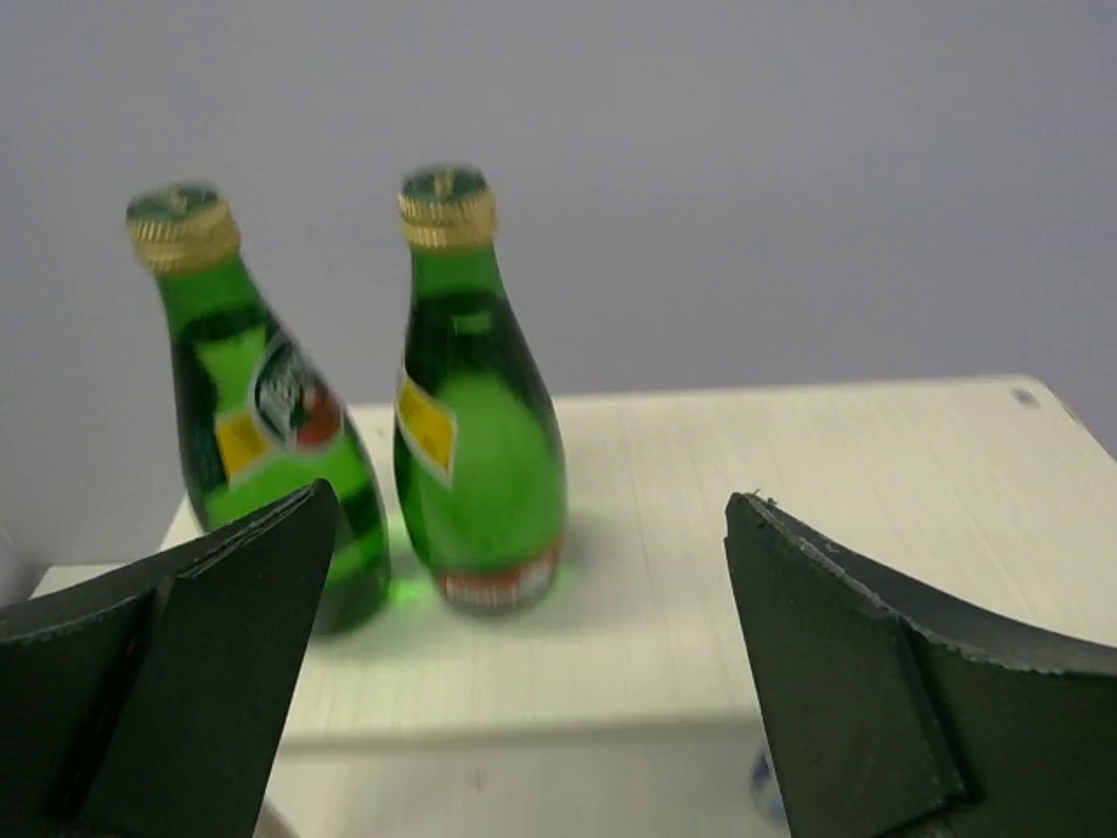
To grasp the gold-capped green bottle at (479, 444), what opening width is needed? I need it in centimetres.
5.2 cm, roughly.
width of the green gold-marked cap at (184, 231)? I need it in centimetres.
Around 2.6 cm, I'd say.
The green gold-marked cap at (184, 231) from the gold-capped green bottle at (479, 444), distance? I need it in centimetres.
The distance is about 10.6 cm.
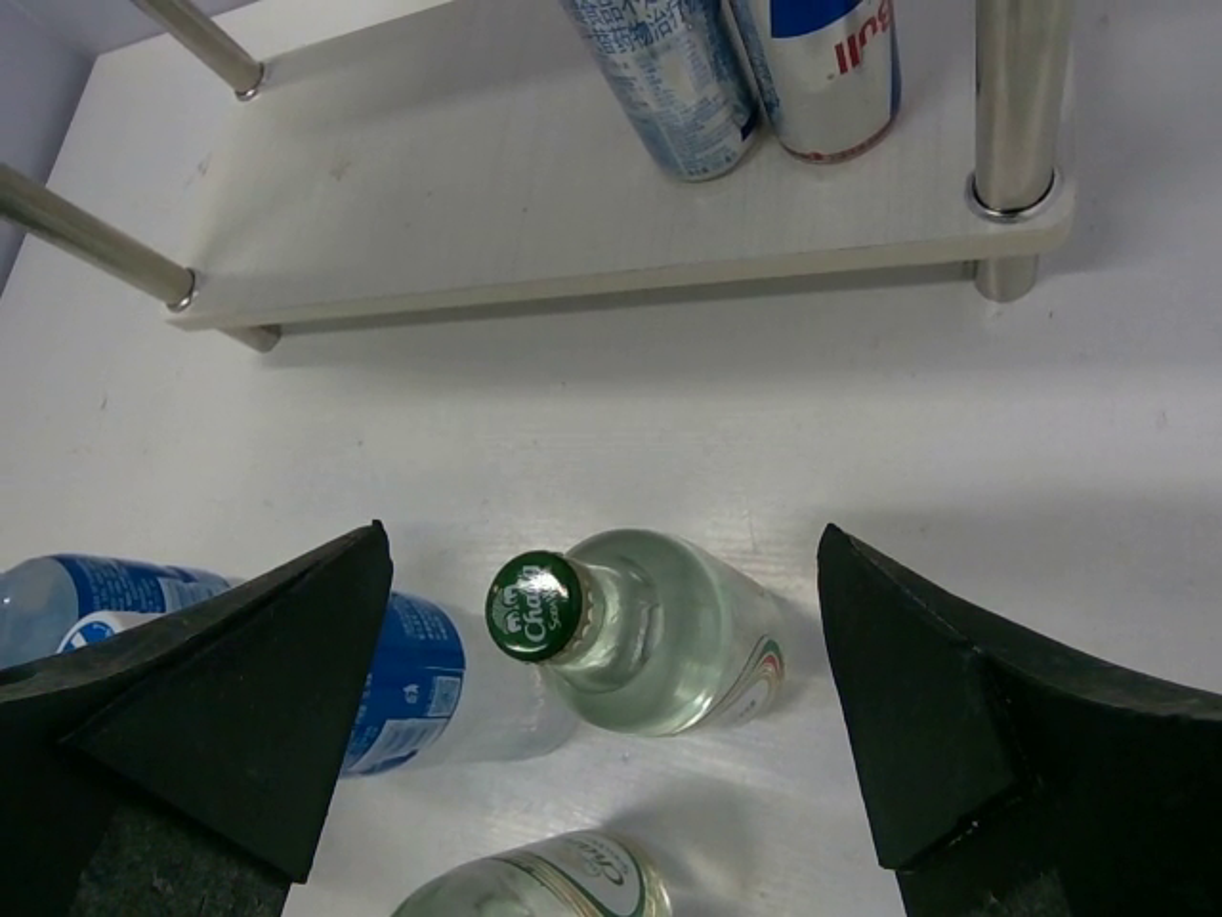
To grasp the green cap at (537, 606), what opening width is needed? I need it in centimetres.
2.5 cm, roughly.
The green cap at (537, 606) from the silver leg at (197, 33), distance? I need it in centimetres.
The distance is about 47.9 cm.
